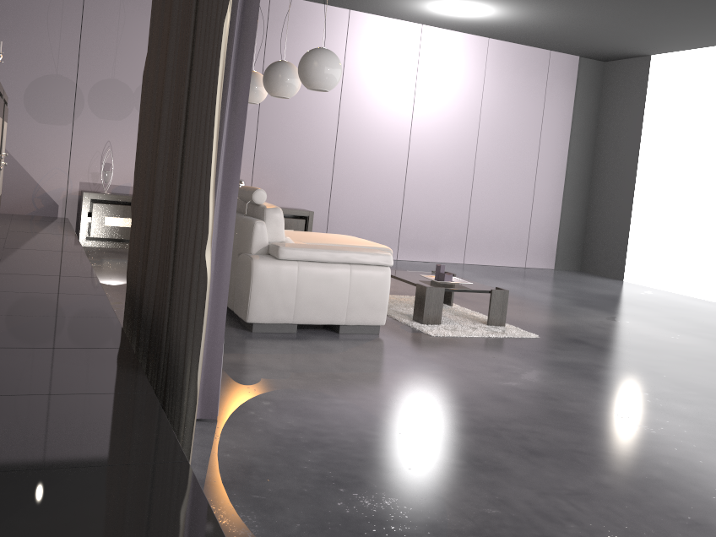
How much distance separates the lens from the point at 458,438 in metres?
3.03

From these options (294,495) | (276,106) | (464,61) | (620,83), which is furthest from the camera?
(620,83)

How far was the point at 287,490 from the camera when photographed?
93.7 inches

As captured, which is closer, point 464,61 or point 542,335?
point 542,335

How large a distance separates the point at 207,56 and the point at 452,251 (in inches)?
300

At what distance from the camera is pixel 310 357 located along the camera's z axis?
13.4 ft

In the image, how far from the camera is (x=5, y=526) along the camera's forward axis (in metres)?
1.37

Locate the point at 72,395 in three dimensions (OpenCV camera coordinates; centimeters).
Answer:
(-80, 35, 211)

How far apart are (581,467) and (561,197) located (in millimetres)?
8066

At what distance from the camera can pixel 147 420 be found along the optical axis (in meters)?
1.98

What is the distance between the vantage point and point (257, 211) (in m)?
4.82

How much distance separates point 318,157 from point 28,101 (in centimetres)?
325

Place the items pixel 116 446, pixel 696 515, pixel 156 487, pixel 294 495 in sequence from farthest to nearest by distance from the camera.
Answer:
pixel 696 515 → pixel 294 495 → pixel 116 446 → pixel 156 487

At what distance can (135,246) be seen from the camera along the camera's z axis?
3858mm

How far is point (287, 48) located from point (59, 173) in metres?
2.91

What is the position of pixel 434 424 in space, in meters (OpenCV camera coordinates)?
(0.32, 0.65, 3.18)

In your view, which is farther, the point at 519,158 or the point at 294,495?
the point at 519,158

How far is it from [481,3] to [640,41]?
92.7 inches

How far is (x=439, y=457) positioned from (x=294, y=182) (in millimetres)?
6398

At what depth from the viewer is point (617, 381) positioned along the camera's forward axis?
14.1 ft

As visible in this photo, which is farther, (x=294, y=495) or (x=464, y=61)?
(x=464, y=61)

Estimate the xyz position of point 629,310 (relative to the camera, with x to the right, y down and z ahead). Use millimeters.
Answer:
(2615, 398, 7272)

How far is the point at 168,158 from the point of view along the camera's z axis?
123 inches
